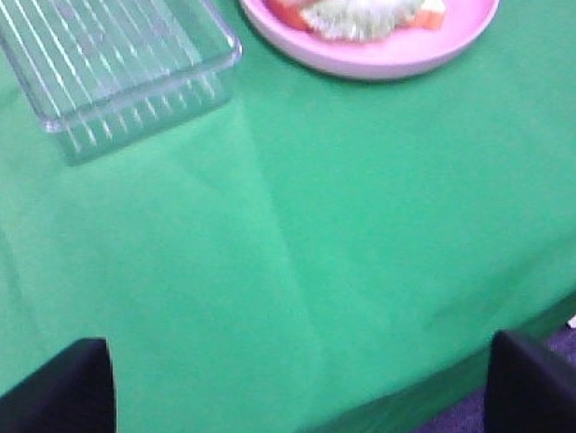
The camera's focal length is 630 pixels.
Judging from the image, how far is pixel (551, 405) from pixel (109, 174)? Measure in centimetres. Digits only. 35.6
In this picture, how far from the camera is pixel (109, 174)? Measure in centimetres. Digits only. 41.1
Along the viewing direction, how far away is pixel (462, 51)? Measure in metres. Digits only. 0.462
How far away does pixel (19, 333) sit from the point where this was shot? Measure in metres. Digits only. 0.355
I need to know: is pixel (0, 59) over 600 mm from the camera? no
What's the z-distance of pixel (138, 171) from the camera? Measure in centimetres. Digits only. 41.4
